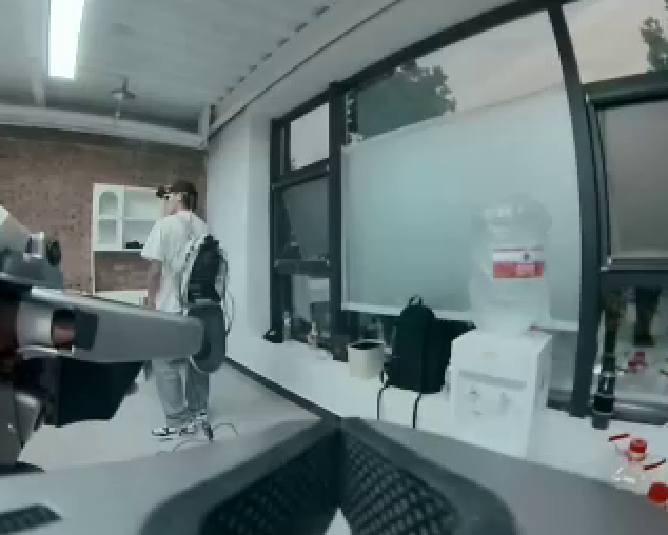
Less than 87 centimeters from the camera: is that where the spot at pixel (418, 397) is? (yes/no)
No.
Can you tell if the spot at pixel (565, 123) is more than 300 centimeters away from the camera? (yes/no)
No.
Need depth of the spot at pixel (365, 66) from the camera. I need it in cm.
~217.8 centimeters.
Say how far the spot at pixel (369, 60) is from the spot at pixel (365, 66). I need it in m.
~0.093 meters.
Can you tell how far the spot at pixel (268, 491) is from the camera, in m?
~0.071 meters.
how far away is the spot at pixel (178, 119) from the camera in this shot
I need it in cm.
~332.9 centimeters.
